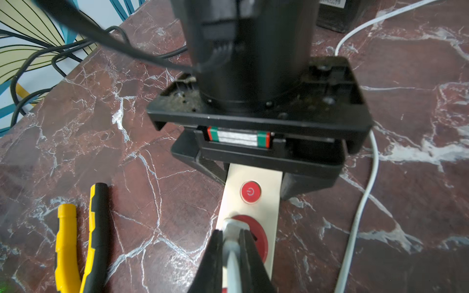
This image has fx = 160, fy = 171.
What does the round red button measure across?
0.017m
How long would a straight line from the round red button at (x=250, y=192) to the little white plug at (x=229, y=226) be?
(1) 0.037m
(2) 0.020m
(1) 0.037m
